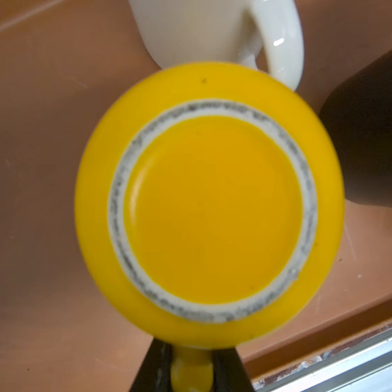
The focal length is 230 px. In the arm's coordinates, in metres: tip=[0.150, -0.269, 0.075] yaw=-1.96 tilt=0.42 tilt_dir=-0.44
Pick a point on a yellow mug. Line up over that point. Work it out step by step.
Yellow mug: at (212, 209)
Where the gripper would land: (190, 338)
Offset right in the image ≈ 0.005 m
Offset up in the image ≈ 0.052 m
Image right, in the arm's axes = (cos(yaw), sin(yaw)) = (cos(-1.96), sin(-1.96)) = (-0.379, -0.925)
Image up, in the arm's axes = (-sin(yaw), cos(yaw)) = (0.925, -0.379)
Move = offset right × image right + offset up × image up = 0.005 × (-0.379, -0.925) + 0.052 × (0.925, -0.379) = (0.046, -0.024) m
New position = tip + move = (0.150, -0.269) + (0.046, -0.024) = (0.196, -0.293) m
Length of the move = √(0.046² + (-0.024)²) = 0.052 m
Lined up to begin with (within 0.02 m)? 0.052 ≥ 0.02, so no
